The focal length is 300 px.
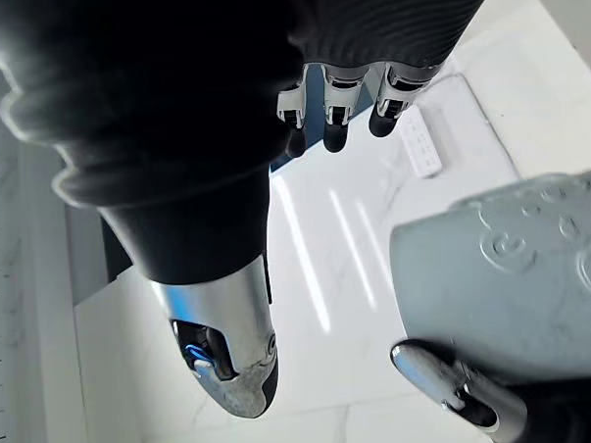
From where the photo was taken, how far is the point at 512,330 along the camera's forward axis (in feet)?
0.384

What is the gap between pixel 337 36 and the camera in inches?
3.17

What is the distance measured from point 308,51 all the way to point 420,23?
2.9 cm

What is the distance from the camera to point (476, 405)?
123 millimetres

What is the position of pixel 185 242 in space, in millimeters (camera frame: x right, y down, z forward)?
(-22, 4, 59)

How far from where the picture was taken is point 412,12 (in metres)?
0.072

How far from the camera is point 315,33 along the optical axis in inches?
3.00

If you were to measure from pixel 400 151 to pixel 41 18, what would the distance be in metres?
0.978

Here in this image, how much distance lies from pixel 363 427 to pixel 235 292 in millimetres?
991

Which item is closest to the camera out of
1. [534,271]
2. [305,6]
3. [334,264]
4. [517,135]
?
[305,6]

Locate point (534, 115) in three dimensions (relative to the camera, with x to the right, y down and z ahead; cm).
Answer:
(44.9, -20.0, 56.4)

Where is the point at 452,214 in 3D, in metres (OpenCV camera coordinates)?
(0.071, -0.003, 0.135)

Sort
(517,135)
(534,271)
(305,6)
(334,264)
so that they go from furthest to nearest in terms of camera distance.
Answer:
1. (334,264)
2. (517,135)
3. (534,271)
4. (305,6)

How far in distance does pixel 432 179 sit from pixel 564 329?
80.8 centimetres

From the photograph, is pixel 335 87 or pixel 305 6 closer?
pixel 305 6

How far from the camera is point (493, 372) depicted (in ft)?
0.406

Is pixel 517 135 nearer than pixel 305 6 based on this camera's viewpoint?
No

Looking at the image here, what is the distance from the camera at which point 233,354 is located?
7.2 centimetres

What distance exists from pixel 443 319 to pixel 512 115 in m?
0.679

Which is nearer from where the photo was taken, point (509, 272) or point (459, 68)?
point (509, 272)

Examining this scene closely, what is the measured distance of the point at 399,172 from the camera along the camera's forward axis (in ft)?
3.012

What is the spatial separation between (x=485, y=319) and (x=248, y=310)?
0.105 meters

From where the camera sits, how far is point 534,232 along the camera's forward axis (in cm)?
11.4
